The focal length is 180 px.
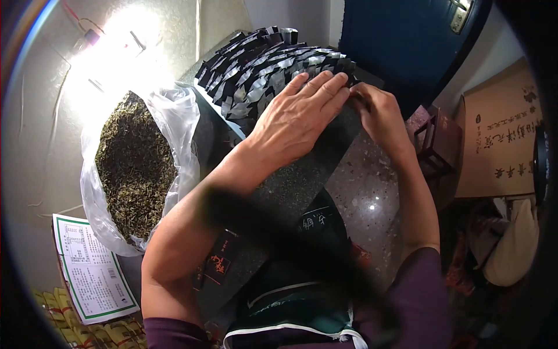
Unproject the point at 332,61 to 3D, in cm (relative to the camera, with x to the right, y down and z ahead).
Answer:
(9.8, -18.6, 26.3)

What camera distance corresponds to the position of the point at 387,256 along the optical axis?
86.6 cm

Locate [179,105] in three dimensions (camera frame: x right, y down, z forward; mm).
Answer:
(-156, -100, 245)

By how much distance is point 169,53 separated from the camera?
1.384ft

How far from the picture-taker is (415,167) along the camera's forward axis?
0.22 m

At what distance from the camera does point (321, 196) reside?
0.48m

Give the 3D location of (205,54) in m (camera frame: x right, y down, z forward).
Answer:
(-0.271, -0.427, 0.542)

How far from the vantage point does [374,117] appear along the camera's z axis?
0.22 meters

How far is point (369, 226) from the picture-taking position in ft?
3.13

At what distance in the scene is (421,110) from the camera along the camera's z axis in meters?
1.06

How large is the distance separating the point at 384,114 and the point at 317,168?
179mm

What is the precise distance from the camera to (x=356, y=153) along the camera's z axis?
1060mm

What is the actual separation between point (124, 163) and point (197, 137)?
0.22 metres

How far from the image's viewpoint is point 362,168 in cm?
105.2

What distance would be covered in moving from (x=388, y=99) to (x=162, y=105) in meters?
0.34

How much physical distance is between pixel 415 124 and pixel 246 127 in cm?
144.6

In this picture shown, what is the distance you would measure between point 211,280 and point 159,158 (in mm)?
293

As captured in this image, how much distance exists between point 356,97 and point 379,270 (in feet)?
3.61
